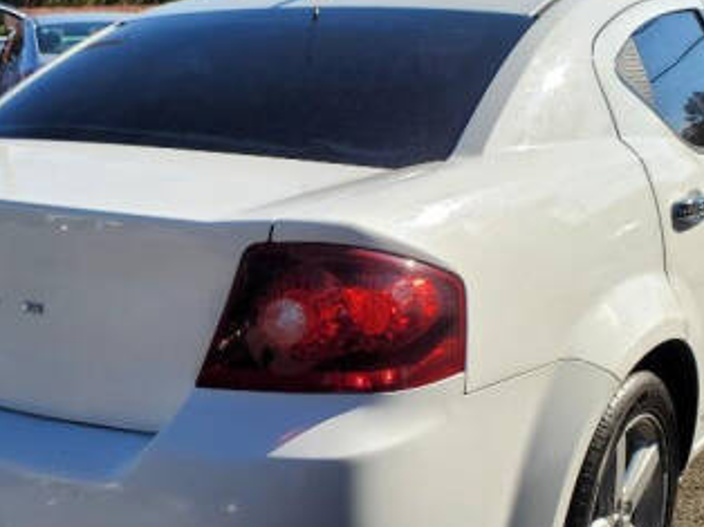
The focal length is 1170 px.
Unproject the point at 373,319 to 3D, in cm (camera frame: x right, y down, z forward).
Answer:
(3, 9, 189)

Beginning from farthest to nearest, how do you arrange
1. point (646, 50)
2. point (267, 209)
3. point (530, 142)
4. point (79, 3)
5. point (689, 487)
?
point (79, 3), point (689, 487), point (646, 50), point (530, 142), point (267, 209)

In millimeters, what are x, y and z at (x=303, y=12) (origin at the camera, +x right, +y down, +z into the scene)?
(-125, -636, 3048)

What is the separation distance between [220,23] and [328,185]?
1079mm

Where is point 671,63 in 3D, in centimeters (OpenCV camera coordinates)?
(83, -51, 315)

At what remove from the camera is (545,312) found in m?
2.18

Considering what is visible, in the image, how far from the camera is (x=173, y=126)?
2718mm

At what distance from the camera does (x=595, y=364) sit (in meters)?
2.28

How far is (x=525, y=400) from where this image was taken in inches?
82.8

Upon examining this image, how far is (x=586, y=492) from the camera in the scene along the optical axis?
2.27m

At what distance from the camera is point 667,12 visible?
10.7 feet

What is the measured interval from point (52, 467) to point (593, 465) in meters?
1.03

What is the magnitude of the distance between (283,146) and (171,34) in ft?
2.60

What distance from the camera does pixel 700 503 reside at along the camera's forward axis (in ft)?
12.0

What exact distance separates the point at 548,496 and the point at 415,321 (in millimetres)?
474

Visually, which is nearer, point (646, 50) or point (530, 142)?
point (530, 142)

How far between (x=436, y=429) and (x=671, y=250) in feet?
3.35

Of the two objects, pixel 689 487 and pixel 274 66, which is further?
pixel 689 487

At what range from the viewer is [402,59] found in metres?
2.72

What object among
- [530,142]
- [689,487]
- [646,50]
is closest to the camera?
[530,142]

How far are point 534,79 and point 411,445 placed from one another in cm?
103

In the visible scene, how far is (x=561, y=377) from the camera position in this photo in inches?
86.4

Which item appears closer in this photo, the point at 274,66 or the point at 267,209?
the point at 267,209
